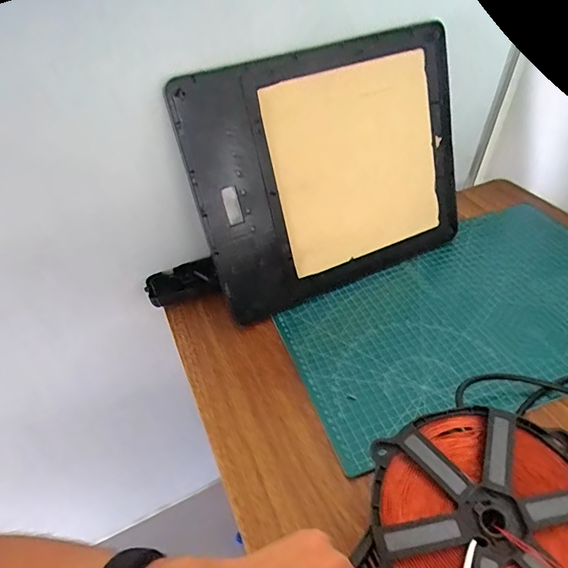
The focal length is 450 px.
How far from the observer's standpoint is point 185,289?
0.582 metres

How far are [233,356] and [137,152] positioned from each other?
0.782 feet

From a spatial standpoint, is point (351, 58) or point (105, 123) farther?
point (351, 58)

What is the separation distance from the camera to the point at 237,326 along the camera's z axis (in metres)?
0.536

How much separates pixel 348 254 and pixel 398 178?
115 millimetres

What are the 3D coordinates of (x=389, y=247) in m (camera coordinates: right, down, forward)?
(0.142, -0.049, 0.603)

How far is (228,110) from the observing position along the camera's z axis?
1.535 ft

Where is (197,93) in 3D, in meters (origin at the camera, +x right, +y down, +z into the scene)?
(-0.085, -0.187, 0.441)

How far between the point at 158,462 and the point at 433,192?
69.7 centimetres

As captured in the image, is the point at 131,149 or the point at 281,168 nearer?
the point at 131,149

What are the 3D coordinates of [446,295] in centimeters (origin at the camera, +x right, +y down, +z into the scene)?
(20.4, 1.4, 56.2)

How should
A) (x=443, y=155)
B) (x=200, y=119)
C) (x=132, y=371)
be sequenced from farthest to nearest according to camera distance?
1. (x=132, y=371)
2. (x=443, y=155)
3. (x=200, y=119)

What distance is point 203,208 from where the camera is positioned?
19.29 inches

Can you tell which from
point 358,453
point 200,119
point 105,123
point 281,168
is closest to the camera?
point 105,123

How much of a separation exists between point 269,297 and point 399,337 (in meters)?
0.161

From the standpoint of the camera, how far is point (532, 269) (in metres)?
0.594

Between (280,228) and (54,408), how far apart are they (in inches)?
19.71

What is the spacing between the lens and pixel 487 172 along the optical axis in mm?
790

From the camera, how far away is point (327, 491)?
0.392 m

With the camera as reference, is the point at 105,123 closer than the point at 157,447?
Yes

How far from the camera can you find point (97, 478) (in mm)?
826

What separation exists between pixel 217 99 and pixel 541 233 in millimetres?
501

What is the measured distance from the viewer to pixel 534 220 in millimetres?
684
